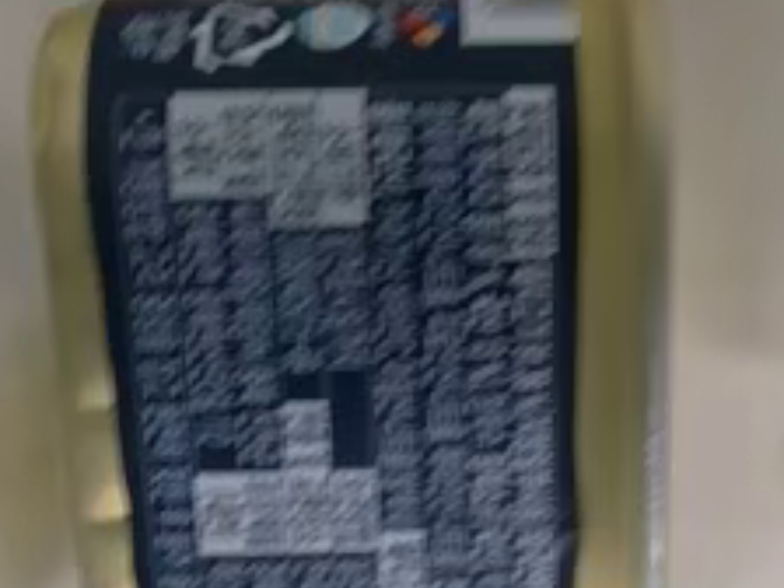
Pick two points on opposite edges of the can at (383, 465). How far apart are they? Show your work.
Actual size ~ 5.0 cm
Edges: (70, 477), (664, 455)
Size in pixels = sqrt((664 - 70)**2 + (477 - 455)**2) = 594 px
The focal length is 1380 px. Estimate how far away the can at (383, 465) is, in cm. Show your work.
Depth = focal length * actual size / size in pixels = 1380 * 5.0 / 594 = 11.6 cm
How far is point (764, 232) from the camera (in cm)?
16.0
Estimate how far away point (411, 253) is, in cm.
10.8
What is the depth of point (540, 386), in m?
0.112
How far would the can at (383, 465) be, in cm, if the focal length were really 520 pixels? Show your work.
Depth = focal length * actual size / size in pixels = 520 * 5.0 / 594 = 4.4 cm
